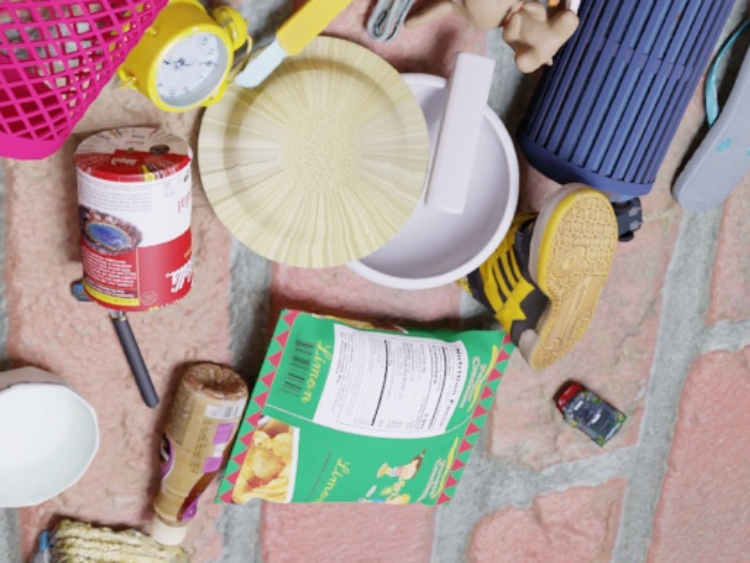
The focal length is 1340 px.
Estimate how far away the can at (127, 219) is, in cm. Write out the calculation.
Opposite edges: (132, 126), (140, 311)
Actual size across the view ~ 14.2 cm
Size in the image = sqrt((140 - 132)**2 + (311 - 126)**2) = 185 px
Depth = focal length * actual size / size in the image = 1340 * 14.2 / 185 = 102.9 cm
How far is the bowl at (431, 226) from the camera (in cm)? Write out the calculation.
Opposite edges: (476, 55), (411, 290)
Actual size across the view ~ 20.4 cm
Size in the image = sqrt((476 - 411)**2 + (290 - 55)**2) = 244 px
Depth = focal length * actual size / size in the image = 1340 * 20.4 / 244 = 112.0 cm
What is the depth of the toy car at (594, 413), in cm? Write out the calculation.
Opposite edges: (558, 391), (617, 434)
Actual size across the view ~ 7.5 cm
Size in the image = sqrt((617 - 558)**2 + (434 - 391)**2) = 73 px
Depth = focal length * actual size / size in the image = 1340 * 7.5 / 73 = 137.7 cm
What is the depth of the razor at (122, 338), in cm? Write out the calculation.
Opposite edges: (76, 279), (158, 404)
Actual size across the view ~ 12.4 cm
Size in the image = sqrt((158 - 76)**2 + (404 - 279)**2) = 149 px
Depth = focal length * actual size / size in the image = 1340 * 12.4 / 149 = 111.5 cm
